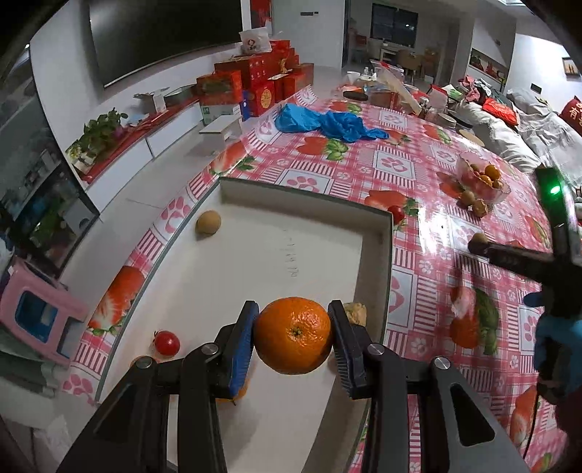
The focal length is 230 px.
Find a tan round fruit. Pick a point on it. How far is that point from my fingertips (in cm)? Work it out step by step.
Where the fingertips would meet: pixel (292, 307), depth ≈ 13.1 cm
Tan round fruit: pixel (208, 224), depth ≈ 23.5 cm
Forward = object depth - fingertip depth = 23.5 - 13.1 = 10.4 cm
Right of the fingertips ≈ -9.3 cm
Down from the fingertips ≈ -6.2 cm
Total distance = √(forward² + right² + down²) = √(10.4² + (-9.3)² + (-6.2)²) = 15.3 cm
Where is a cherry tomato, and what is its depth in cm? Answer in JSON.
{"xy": [167, 342], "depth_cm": 15.8}
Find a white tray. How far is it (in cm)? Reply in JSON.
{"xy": [309, 204], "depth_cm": 24.9}
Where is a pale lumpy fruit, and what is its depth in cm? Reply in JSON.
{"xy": [355, 314], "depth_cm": 16.9}
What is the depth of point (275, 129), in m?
0.39
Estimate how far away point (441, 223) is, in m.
0.27
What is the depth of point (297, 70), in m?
1.98
